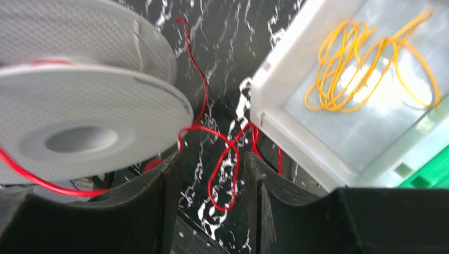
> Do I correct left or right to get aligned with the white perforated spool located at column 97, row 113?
left
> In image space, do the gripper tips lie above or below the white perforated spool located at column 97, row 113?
below
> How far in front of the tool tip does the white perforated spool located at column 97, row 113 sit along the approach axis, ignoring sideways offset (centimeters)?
around 3.4 cm
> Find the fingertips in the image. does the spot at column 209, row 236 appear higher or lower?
lower
